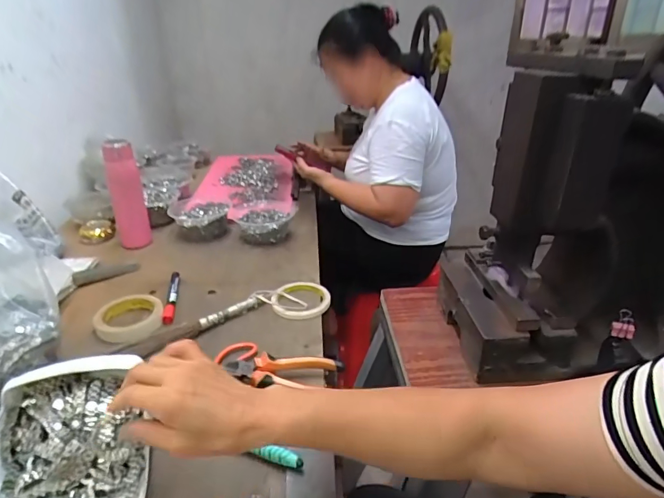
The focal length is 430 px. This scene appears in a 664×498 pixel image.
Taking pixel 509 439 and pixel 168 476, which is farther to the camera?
pixel 168 476

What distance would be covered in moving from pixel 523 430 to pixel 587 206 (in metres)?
0.308

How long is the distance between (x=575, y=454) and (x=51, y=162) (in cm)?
118.2

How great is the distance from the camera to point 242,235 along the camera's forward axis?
0.923 m

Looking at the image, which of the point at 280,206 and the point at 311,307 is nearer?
the point at 311,307

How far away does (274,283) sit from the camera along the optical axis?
2.525 ft

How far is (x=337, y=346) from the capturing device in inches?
57.45

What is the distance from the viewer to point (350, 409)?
36.7 centimetres

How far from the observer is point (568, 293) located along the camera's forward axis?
0.603 metres

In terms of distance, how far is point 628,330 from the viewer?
1.935 feet

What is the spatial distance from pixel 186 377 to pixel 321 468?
17.8 cm

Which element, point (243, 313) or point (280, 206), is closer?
point (243, 313)

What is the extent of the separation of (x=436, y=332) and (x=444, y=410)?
0.332 m

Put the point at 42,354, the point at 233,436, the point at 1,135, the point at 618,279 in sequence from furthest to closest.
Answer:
1. the point at 1,135
2. the point at 618,279
3. the point at 42,354
4. the point at 233,436

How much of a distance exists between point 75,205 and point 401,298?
0.745m

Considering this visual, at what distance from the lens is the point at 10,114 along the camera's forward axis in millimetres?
924

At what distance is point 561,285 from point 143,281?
69.8 centimetres

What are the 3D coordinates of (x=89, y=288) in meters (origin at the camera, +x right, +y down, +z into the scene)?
(-0.426, 0.070, 0.748)

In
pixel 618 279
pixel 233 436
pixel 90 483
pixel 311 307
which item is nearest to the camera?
pixel 233 436

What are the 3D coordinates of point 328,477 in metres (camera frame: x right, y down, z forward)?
(-0.003, 0.224, 0.417)

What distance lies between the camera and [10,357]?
0.468m

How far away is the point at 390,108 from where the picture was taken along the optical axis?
41.39 inches

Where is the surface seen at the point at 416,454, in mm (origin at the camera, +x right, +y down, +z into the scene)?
(72, 176, 362)
